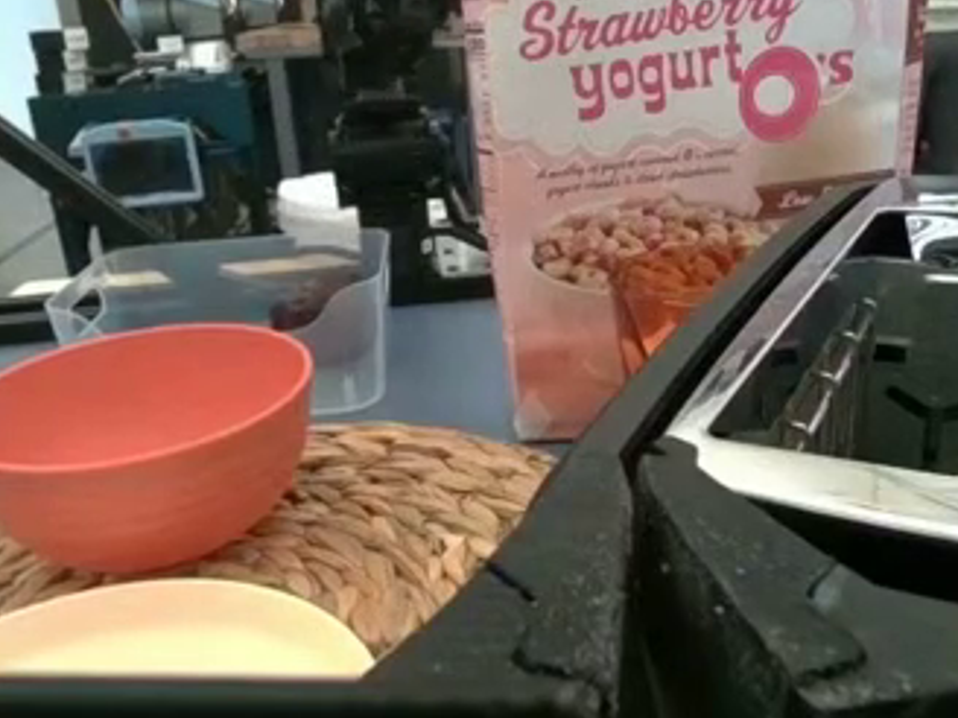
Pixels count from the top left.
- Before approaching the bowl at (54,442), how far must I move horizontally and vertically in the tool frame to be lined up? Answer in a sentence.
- It's 23.2cm to the left and 14.9cm down in the gripper's frame.
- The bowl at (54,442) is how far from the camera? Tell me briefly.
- About 43.2cm.
